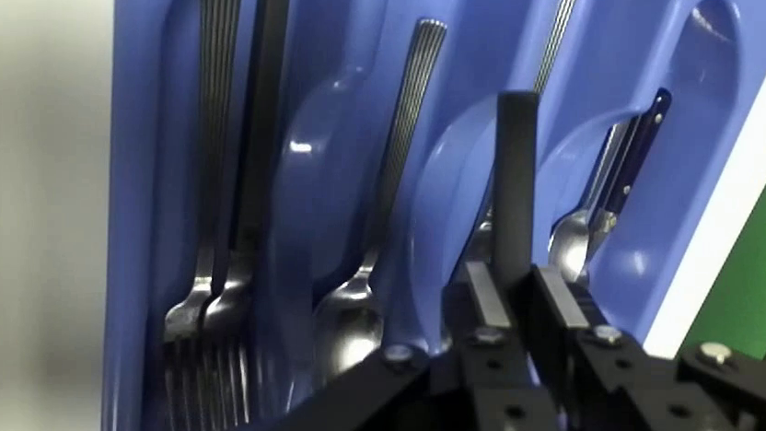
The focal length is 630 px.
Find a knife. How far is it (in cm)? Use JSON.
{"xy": [515, 179], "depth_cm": 16.2}
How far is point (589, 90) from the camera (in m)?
0.284
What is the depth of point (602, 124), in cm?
28.6
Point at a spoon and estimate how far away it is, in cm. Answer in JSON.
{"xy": [350, 327], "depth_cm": 29.0}
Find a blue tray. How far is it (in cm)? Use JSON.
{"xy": [129, 179], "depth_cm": 19.3}
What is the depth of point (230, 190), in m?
0.247
